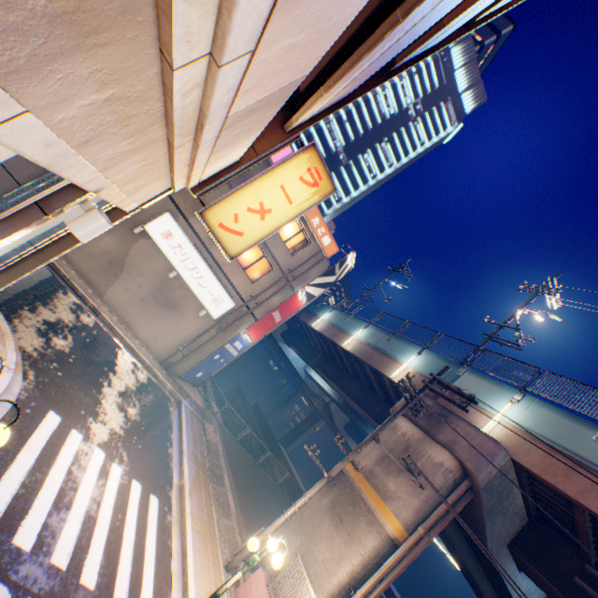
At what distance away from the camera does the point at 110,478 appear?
7.73 meters

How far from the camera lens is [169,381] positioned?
16.0 m

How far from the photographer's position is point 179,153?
3641mm

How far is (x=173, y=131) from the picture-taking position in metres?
2.80

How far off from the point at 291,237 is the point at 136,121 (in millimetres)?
16221

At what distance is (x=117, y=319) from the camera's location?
49.6 feet

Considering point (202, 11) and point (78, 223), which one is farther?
point (78, 223)

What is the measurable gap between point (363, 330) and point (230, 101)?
1891 centimetres

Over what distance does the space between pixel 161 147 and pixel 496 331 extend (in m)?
17.2

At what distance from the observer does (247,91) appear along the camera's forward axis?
2.57m

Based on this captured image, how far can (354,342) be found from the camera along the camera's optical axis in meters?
19.9

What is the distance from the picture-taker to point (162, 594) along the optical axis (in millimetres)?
6785

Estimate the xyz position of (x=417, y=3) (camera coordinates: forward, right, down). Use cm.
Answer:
(324, 128, -320)

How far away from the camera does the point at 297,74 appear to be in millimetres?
2980

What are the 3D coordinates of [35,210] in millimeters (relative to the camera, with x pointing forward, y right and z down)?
(3496, -3075, -1032)

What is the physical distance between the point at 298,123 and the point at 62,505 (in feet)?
31.2

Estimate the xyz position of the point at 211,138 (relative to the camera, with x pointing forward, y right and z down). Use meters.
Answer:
(3.45, -1.01, -1.85)

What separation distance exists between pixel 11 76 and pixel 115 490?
364 inches

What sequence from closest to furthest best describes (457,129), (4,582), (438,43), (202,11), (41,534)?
(202,11), (4,582), (41,534), (438,43), (457,129)

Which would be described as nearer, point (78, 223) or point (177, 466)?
point (78, 223)

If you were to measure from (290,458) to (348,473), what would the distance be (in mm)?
27547

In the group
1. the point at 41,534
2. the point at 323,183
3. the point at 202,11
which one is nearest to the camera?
the point at 202,11

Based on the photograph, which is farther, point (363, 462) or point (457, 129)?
point (457, 129)
